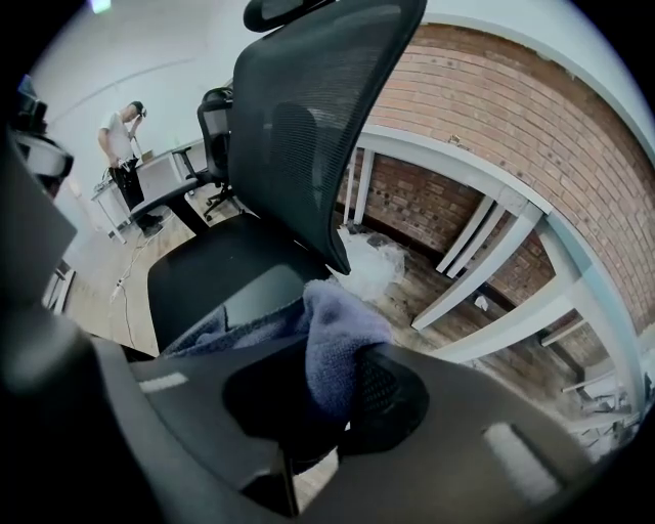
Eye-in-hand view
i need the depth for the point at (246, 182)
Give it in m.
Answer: 0.371 m
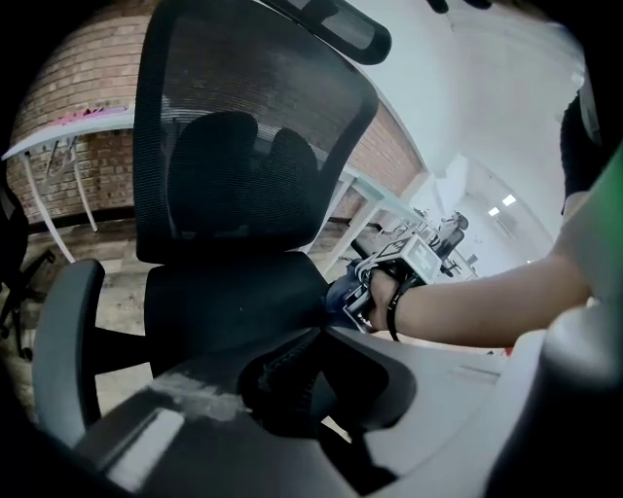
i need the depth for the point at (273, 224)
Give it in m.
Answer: 0.347 m
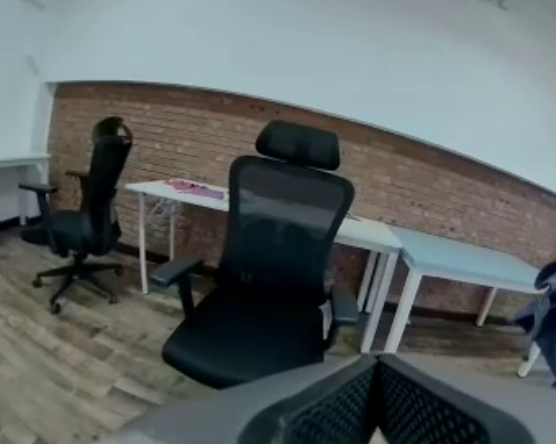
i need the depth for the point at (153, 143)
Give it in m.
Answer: 1.984 m
